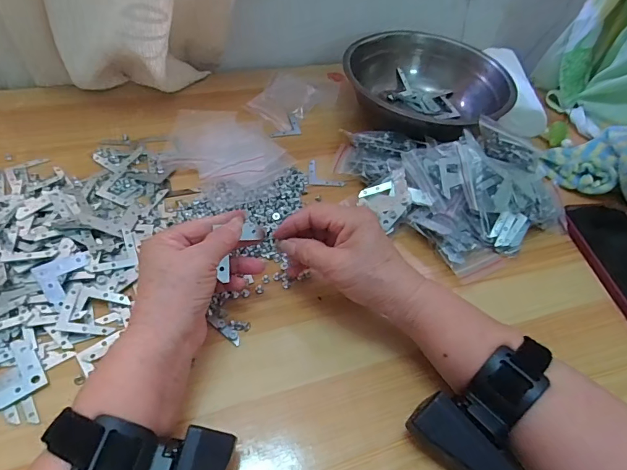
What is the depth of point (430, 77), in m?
0.526
